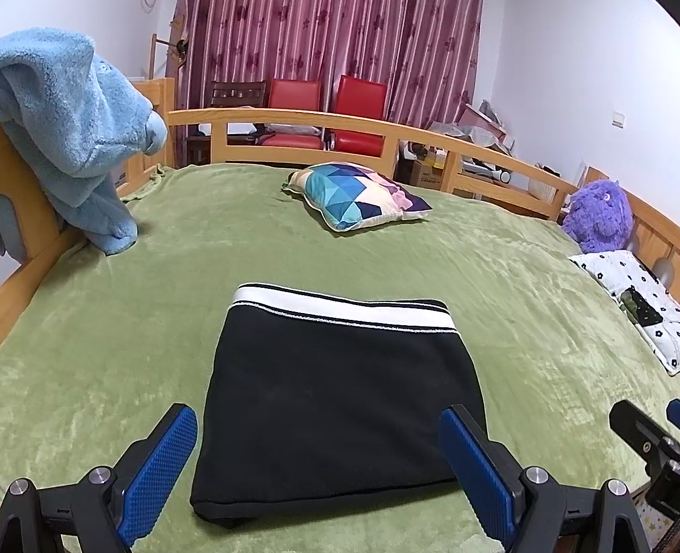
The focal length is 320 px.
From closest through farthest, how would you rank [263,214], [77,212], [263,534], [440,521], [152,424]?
[263,534]
[440,521]
[152,424]
[77,212]
[263,214]

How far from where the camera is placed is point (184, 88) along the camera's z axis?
1.997m

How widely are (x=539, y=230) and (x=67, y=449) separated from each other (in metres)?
1.633

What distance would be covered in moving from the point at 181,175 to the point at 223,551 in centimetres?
114.8

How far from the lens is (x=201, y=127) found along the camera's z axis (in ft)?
5.832

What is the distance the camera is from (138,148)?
52.5cm

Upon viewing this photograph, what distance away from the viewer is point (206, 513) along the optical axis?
20.1 centimetres

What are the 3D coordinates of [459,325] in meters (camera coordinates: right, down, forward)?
(0.219, 0.085, 0.560)

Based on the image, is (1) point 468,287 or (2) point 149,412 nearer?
(2) point 149,412

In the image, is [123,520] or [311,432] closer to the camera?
[123,520]

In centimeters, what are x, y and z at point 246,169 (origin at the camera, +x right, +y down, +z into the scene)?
(-33.5, -40.1, 111.7)

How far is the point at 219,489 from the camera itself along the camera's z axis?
0.218m

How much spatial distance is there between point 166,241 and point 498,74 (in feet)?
9.390

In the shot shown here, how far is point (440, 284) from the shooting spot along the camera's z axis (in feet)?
2.218

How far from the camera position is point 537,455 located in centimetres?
33.8

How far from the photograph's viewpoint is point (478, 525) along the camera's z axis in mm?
254

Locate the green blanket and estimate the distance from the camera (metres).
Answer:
(506, 290), 0.721 metres

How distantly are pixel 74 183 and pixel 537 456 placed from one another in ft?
2.937
